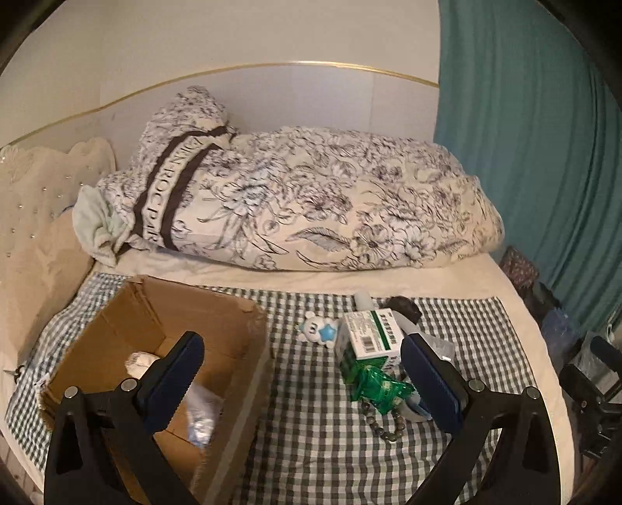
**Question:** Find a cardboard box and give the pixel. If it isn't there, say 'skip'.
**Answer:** (163,338)

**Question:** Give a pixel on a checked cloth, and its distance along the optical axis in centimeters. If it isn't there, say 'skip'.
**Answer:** (323,439), 26.6 cm

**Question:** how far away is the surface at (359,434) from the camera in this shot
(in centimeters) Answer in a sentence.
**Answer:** Looking through the camera, the surface at (359,434) is about 26.7 cm away.

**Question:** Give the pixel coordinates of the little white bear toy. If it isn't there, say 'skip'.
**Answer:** (319,330)

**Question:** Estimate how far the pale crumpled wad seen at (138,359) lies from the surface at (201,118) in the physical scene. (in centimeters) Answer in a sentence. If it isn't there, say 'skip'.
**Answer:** In the real scene, the surface at (201,118) and the pale crumpled wad seen at (138,359) are separated by 74.2 cm, point to point.

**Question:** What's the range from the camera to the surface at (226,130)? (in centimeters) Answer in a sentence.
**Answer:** The camera sees the surface at (226,130) at a depth of 75.7 cm.

